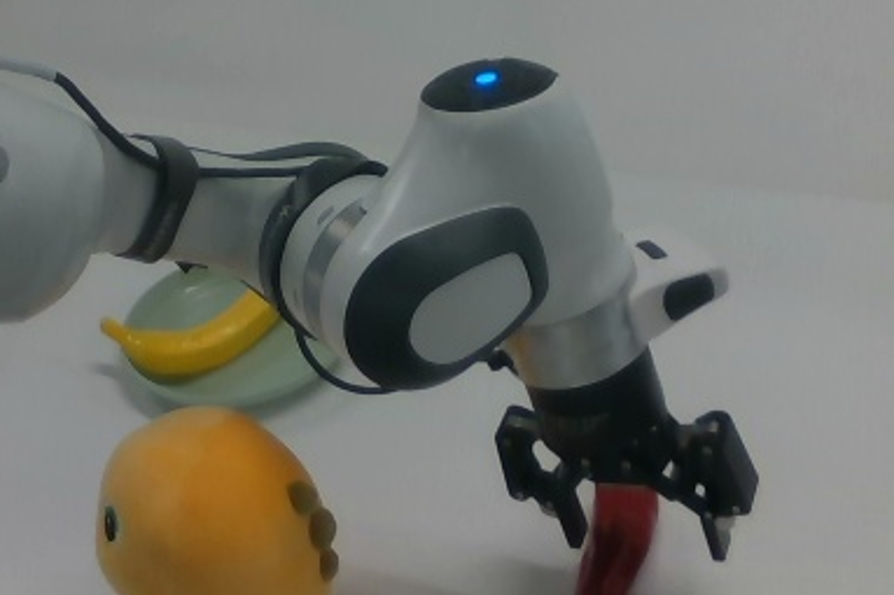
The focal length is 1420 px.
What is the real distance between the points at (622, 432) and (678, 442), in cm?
4.4
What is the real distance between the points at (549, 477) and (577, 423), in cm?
11.2
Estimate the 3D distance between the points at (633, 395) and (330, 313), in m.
0.197
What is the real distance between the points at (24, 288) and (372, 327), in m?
0.180
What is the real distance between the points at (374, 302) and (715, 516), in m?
0.288
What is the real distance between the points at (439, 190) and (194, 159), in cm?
13.4
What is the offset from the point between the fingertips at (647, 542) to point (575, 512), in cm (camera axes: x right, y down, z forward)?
-4.3, -1.6, 1.4
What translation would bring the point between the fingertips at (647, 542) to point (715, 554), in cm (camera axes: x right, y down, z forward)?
3.2, -0.1, -3.6
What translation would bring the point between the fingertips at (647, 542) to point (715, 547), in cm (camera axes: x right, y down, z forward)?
3.1, -0.7, -3.9
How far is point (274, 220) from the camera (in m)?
0.755
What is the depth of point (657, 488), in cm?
82.9
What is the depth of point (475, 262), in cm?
68.2
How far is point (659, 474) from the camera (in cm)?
82.4
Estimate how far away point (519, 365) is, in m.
0.780
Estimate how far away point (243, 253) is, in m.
0.770
